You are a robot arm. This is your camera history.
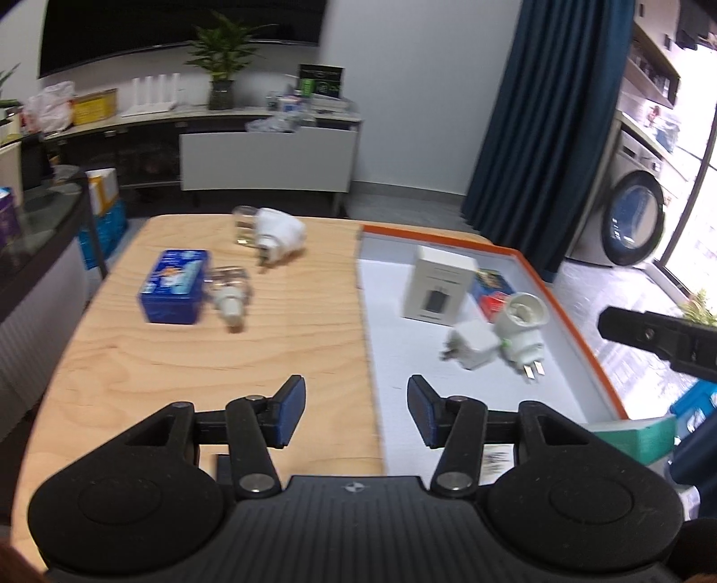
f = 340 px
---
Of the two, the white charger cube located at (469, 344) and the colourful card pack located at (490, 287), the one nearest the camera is the white charger cube.
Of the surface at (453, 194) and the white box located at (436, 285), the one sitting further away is the surface at (453, 194).
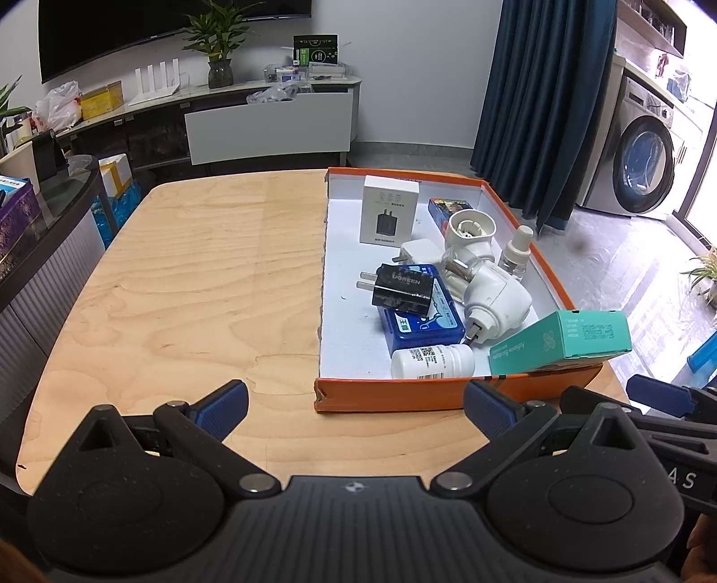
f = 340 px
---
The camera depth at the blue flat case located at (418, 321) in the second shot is nine inches.
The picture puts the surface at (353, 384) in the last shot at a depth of seven inches.
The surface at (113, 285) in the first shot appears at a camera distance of eleven inches.
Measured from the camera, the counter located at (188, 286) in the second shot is eleven inches away.
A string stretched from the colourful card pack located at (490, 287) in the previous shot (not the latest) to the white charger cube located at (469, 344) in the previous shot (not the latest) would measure five inches.
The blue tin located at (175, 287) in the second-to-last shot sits ten inches from the camera.
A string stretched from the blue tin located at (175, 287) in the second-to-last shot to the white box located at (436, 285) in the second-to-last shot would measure nine inches.
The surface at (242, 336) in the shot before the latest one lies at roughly ten inches from the camera.
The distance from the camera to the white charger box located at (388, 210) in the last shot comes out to twelve inches.
